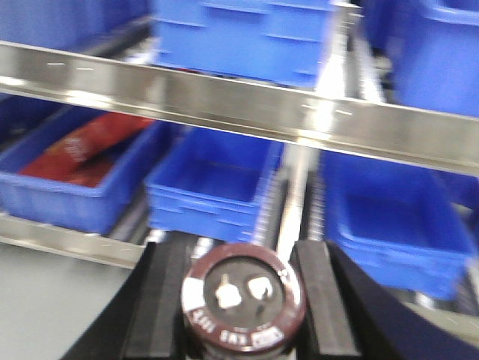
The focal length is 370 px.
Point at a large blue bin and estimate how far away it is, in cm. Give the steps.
Position in the image: (270, 40)
Opposite edges: (160, 43), (322, 43)
Span in pixels = 322 - 160 = 162 px
Physical span ≈ 28.9 cm
Distance from the camera = focal length × physical span / span in pixels = 370 × 28.9 / 162 = 66.0 cm
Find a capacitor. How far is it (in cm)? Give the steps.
Position in the image: (243, 301)
Opposite edges: (182, 301), (304, 301)
Span in pixels = 304 - 182 = 122 px
Physical span ≈ 2.9 cm
Distance from the camera = focal length × physical span / span in pixels = 370 × 2.9 / 122 = 8.8 cm
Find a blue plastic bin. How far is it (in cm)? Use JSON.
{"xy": [227, 202], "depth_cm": 97.4}
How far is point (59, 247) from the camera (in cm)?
116.3
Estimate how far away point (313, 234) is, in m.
1.085
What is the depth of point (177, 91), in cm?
63.5
